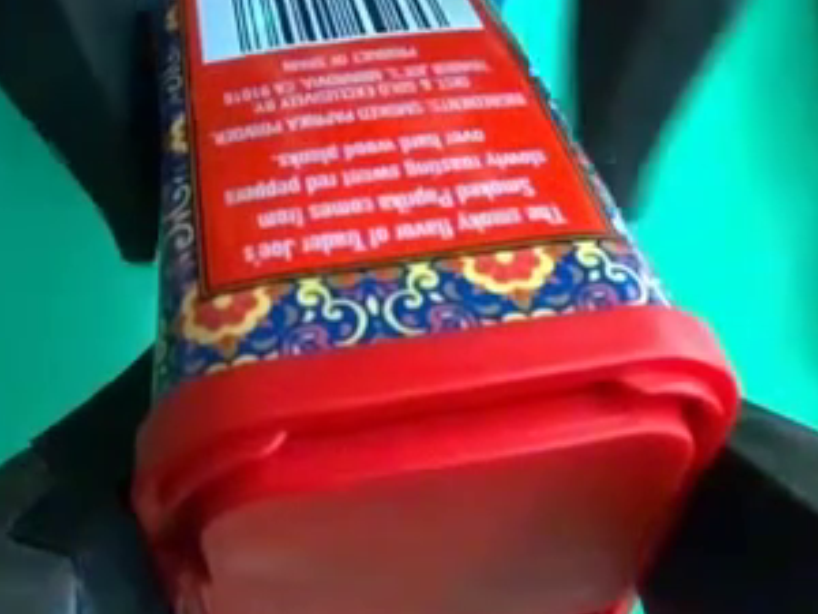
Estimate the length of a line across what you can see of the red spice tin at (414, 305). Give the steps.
Actual size: about 4.0 cm
Opposite edges: (162, 305), (669, 305)
Apparent size = 669 - 162 = 507 px
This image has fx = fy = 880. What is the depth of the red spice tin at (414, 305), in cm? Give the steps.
Depth = focal length * actual size / apparent size = 880 * 4.0 / 507 = 6.9 cm
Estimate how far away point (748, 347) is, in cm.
33.4
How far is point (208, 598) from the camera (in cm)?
7.1
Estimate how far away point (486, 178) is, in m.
0.076
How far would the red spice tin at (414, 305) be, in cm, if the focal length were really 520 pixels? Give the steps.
Depth = focal length * actual size / apparent size = 520 * 4.0 / 507 = 4.1 cm
